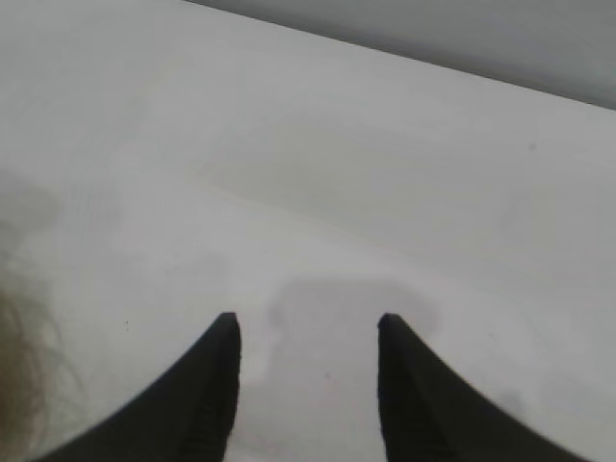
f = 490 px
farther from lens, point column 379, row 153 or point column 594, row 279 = Point column 379, row 153
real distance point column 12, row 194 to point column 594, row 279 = 30 cm
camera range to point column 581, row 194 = 28 cm
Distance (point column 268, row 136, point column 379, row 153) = 7 cm
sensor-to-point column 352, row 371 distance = 22 cm
